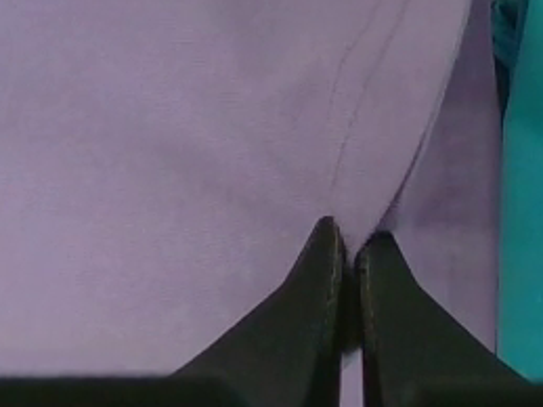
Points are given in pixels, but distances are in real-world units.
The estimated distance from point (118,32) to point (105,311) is 7.5 cm.
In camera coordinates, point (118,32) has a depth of 22.2 cm.
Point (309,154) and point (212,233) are 3.5 cm apart.
